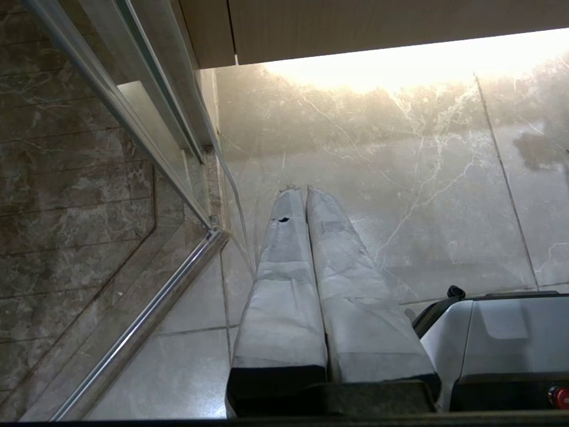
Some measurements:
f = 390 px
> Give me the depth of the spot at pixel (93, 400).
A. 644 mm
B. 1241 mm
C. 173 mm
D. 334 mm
A
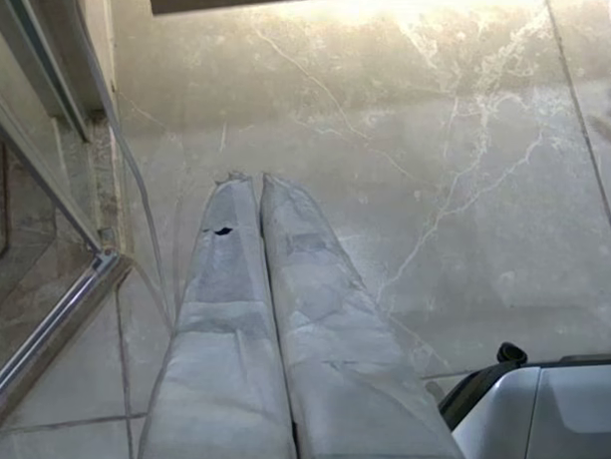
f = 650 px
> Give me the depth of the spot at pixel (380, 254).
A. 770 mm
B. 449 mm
A
